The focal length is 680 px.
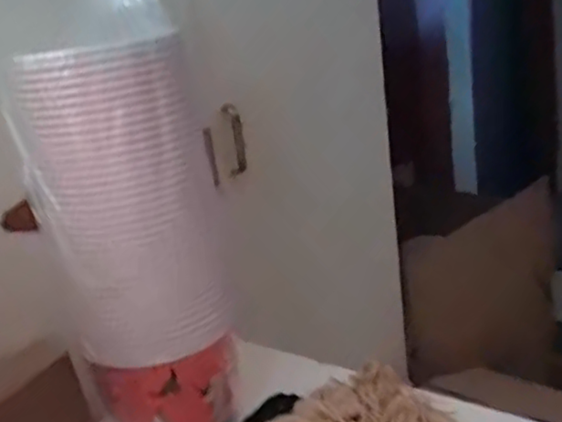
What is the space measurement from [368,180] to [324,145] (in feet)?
0.335

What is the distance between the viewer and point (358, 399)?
679 mm

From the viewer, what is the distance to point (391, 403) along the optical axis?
27.42 inches

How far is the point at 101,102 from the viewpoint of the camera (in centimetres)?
57.7

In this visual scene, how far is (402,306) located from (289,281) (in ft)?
0.789

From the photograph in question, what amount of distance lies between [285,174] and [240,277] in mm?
264

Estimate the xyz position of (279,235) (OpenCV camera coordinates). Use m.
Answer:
(-0.002, 0.049, 1.378)

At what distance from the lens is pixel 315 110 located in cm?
120.9

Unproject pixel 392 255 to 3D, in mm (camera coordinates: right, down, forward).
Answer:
(220, 87, 1339)

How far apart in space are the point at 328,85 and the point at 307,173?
0.185m

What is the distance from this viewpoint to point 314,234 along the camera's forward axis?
1361 mm

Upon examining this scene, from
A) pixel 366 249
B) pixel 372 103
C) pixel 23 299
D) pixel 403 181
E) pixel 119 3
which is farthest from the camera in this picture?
pixel 403 181

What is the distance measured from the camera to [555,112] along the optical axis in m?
2.346

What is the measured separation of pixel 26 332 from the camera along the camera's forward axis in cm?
82.1

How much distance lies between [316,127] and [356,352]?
0.532m

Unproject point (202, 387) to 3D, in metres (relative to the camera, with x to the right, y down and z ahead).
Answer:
(-0.079, 0.176, 0.686)

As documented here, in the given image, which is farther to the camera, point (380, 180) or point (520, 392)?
point (520, 392)

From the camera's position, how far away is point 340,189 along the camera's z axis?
128.3 cm

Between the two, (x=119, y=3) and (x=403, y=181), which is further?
(x=403, y=181)

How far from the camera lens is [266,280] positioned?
4.722 ft

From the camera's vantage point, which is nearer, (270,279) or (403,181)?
(270,279)

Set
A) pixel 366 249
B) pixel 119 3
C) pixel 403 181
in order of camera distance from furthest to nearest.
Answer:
pixel 403 181, pixel 366 249, pixel 119 3

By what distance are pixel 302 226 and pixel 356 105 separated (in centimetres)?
29.4
